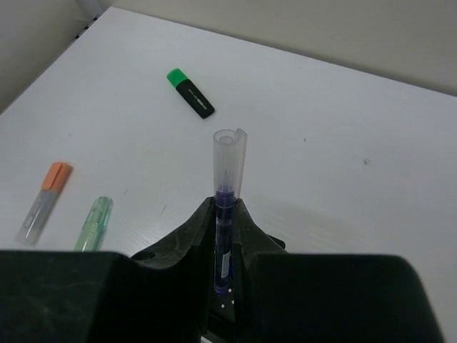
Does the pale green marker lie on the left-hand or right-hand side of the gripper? left
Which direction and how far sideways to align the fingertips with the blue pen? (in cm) right: 0.4
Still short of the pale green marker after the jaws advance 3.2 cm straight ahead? yes
